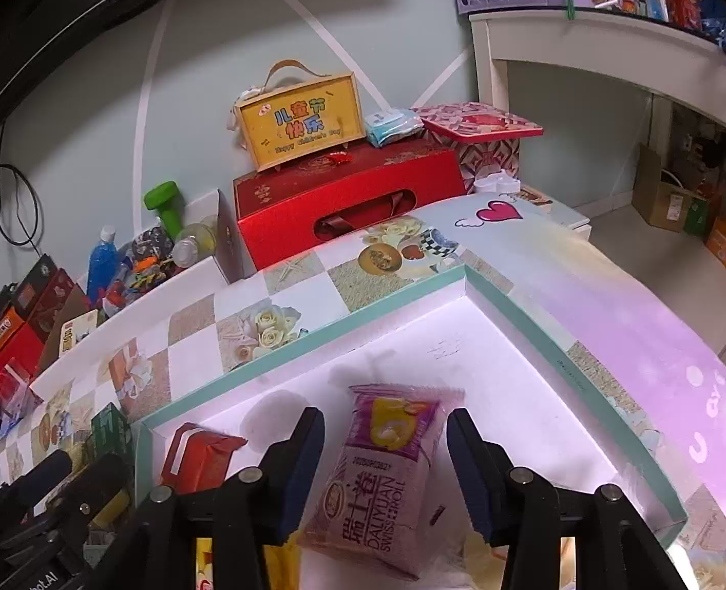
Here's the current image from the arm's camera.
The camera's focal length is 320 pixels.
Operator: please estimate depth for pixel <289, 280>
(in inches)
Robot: I'd estimate 12.4 inches.
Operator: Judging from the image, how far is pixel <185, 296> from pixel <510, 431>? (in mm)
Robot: Approximately 360 millimeters.
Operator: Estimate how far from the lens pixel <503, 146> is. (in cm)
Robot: The depth is 51.9 centimeters.
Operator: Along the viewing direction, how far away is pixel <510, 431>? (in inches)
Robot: The depth is 6.2 inches.
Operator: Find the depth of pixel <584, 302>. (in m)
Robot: About 0.213 meters.
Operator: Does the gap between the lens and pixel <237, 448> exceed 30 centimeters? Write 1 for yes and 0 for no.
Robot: 0
